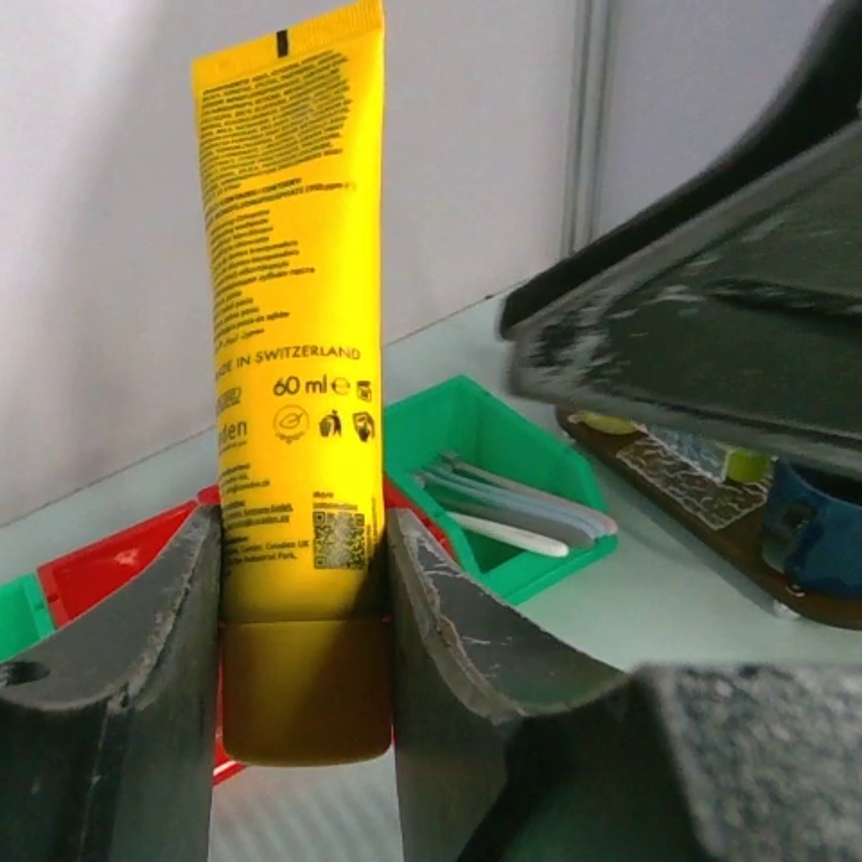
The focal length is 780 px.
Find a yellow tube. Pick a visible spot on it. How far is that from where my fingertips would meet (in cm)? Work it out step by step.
Where the fingertips would meet: pixel (315, 531), depth ≈ 14.9 cm
Yellow tube: pixel (288, 88), depth ≈ 16.1 cm
Ahead = object depth - fingertip depth = 16.1 - 14.9 = 1.2 cm
Right of the fingertips ≈ -0.6 cm
Down from the fingertips ≈ -9.1 cm
Total distance = sqrt(ahead^2 + right^2 + down^2) = sqrt(1.2^2 + (-0.6)^2 + (-9.1)^2) = 9.2 cm
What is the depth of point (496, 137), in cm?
80.7
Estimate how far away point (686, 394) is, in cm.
12.7
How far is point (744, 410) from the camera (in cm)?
12.5
